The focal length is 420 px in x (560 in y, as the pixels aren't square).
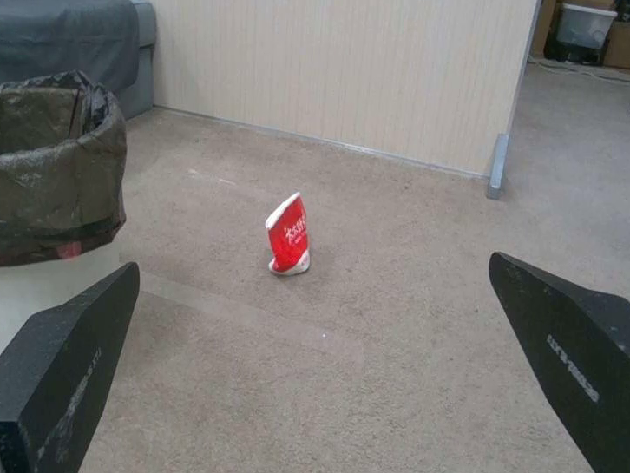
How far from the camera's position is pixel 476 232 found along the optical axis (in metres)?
1.054

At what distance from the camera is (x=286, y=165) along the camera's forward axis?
125.0cm

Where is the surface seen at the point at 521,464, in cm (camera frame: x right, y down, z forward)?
(25.8, 21.5, 53.9)

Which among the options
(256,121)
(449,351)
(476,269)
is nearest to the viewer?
(449,351)

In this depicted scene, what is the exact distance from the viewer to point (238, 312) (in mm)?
714

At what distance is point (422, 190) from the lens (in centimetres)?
120.6

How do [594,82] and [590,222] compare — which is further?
[594,82]

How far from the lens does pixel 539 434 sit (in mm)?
582

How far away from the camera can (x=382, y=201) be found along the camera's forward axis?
1.129m

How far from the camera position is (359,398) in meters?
0.600

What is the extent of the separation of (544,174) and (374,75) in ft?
1.971

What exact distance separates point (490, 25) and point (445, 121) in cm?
22.3

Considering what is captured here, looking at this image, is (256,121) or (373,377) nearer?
(373,377)

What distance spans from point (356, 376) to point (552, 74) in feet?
9.494

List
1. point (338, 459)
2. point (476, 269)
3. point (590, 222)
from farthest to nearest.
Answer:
point (590, 222) → point (476, 269) → point (338, 459)

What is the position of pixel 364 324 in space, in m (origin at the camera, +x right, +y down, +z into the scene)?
(0.083, 0.114, 0.737)

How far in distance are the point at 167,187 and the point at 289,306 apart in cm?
49.5

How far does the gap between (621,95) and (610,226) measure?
5.874 feet

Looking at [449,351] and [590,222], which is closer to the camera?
[449,351]

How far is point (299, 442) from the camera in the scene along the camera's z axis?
1.731 feet

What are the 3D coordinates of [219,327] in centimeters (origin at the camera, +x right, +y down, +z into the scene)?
(-15.5, 11.2, 67.6)

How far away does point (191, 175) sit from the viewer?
1.135 metres

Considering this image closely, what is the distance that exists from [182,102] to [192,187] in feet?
1.861
